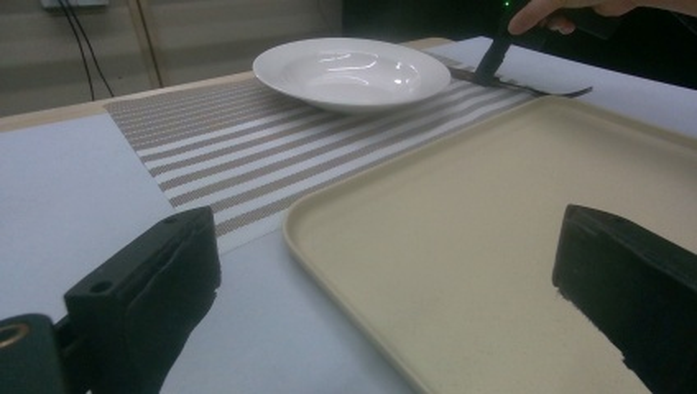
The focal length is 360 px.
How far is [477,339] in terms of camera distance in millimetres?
177

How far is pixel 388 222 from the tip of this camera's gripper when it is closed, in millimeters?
127

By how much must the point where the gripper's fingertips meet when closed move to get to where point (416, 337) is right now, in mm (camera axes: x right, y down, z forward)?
(24, 61, 61)

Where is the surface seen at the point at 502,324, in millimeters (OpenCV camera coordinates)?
(79, 66, 183)

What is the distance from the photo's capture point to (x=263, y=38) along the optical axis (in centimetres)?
155.8

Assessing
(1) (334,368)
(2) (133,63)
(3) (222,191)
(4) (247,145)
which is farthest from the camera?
(2) (133,63)

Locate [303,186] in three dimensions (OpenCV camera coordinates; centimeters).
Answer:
(-3.4, -0.8, 27.0)

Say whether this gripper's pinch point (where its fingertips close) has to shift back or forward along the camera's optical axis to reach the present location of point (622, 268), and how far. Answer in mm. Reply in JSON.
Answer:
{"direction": "back", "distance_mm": 44}

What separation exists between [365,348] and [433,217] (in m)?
0.11

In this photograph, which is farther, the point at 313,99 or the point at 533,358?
the point at 313,99

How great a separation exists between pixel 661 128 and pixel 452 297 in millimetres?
319

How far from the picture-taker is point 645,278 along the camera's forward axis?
6.5 cm

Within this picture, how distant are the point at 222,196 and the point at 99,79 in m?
1.30

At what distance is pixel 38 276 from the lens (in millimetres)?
195

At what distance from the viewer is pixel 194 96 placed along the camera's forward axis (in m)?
0.39

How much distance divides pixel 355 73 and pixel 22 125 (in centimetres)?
35.9

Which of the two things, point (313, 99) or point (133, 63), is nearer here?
point (313, 99)

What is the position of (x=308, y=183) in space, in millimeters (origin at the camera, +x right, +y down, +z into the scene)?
(-31, -11, 274)

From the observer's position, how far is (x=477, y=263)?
0.21 meters

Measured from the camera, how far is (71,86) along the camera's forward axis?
3.844 ft

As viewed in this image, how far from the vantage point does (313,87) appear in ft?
1.33

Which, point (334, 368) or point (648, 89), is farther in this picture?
point (648, 89)

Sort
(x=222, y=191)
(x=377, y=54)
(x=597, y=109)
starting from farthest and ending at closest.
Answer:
(x=377, y=54) → (x=597, y=109) → (x=222, y=191)

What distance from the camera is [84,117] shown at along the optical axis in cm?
33.9

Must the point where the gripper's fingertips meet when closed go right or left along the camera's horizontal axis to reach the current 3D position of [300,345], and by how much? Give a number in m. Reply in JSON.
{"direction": "left", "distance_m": 0.033}

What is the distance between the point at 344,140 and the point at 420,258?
0.15 m
